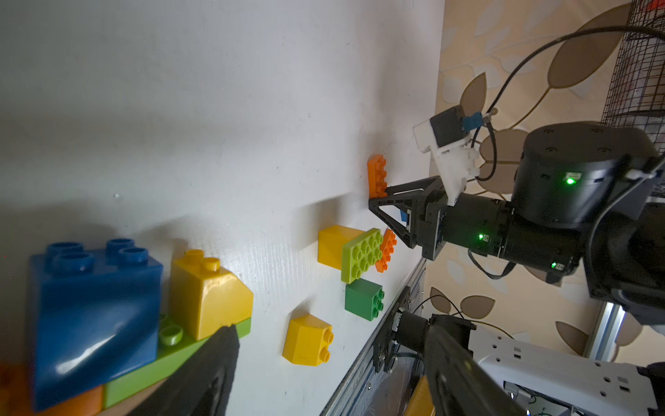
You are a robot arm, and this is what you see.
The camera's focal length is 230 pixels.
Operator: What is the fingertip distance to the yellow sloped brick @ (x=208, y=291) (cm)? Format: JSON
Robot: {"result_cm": 6.2}
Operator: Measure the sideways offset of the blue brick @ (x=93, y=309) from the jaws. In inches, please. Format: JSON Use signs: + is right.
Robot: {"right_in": -3.1}
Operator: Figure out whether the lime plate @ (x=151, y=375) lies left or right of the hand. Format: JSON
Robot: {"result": "left"}
